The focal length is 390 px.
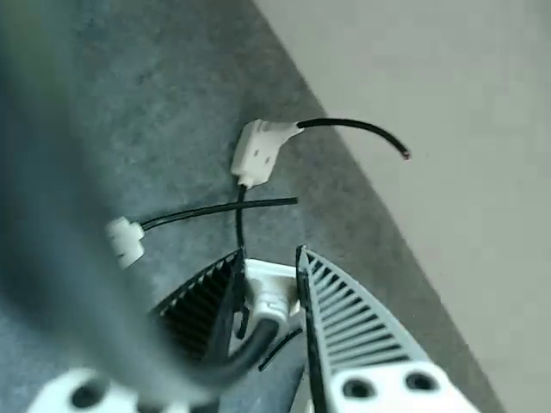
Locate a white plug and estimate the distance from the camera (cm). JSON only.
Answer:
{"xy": [272, 297], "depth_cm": 11.7}

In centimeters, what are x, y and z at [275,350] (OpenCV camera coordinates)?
(0.0, 12.0, 32.7)

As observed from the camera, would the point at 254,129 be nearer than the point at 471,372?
Yes

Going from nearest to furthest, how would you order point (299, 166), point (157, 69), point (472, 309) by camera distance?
point (157, 69)
point (299, 166)
point (472, 309)

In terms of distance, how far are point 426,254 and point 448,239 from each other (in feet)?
0.132

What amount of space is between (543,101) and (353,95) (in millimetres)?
163

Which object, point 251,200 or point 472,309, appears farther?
point 472,309

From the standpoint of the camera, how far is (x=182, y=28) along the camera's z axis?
12.72 inches

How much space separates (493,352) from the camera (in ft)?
1.723

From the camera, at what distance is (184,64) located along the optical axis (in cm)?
31.7

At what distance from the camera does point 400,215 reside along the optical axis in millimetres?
461

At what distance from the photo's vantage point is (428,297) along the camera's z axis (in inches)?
20.23

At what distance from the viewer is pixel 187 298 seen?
0.103 meters

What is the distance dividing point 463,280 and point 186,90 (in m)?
0.385

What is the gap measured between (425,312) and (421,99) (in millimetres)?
281

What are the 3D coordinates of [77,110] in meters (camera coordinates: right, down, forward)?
(-0.128, -0.063, 0.253)

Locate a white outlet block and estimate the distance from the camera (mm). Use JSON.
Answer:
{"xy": [258, 151], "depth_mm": 323}

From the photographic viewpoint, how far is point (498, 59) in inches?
12.03

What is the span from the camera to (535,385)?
524 mm
